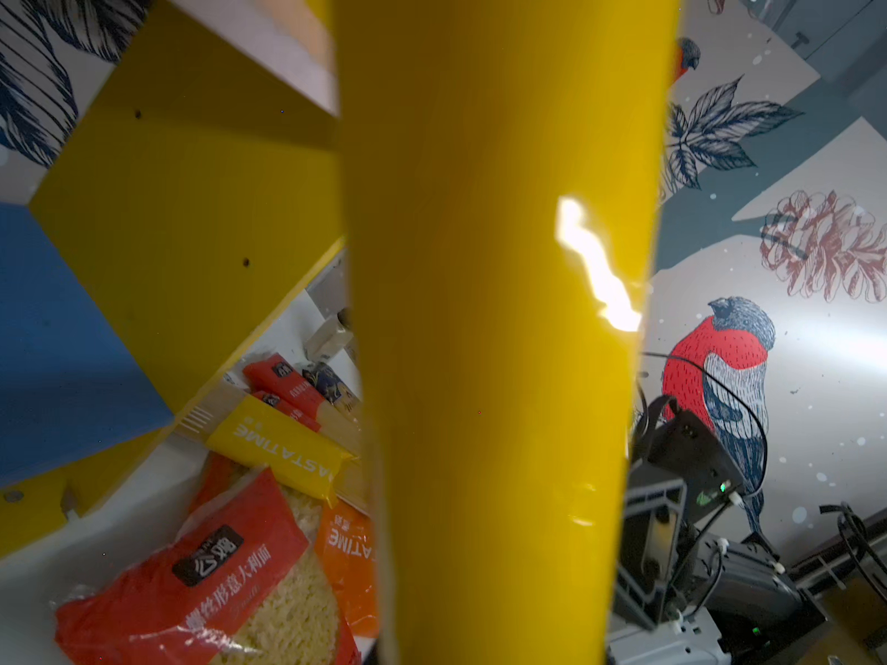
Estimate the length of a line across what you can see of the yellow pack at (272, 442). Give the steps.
Real size: about 14.0 cm
Opposite edges: (225, 419), (337, 474)
Size in pixels = sqrt((337 - 225)^2 + (474 - 419)^2) = 125 px
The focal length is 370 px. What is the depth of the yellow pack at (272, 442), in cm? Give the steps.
Depth = focal length * real size / size in pixels = 370 * 14.0 / 125 = 41.4 cm
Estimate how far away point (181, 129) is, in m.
0.259
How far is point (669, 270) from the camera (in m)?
0.671
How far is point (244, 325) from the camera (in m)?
0.265
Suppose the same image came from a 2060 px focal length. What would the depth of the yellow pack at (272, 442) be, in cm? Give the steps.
Depth = focal length * real size / size in pixels = 2060 * 14.0 / 125 = 230.7 cm
